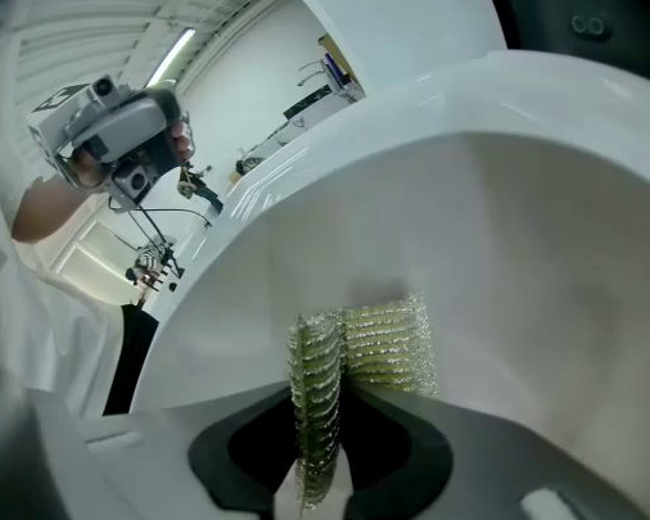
The camera sees the spot at [391, 311] at a depth of 10.3 cm.
The camera sees the scrubber at [362, 342] at a depth of 9.9 cm.
The camera sees the spot at [338, 283] at a depth of 11.5 cm.
The camera sees the spot at [350, 179] at a depth of 10.4 cm.
The camera sees the spot at [281, 389] at a depth of 7.9 cm.
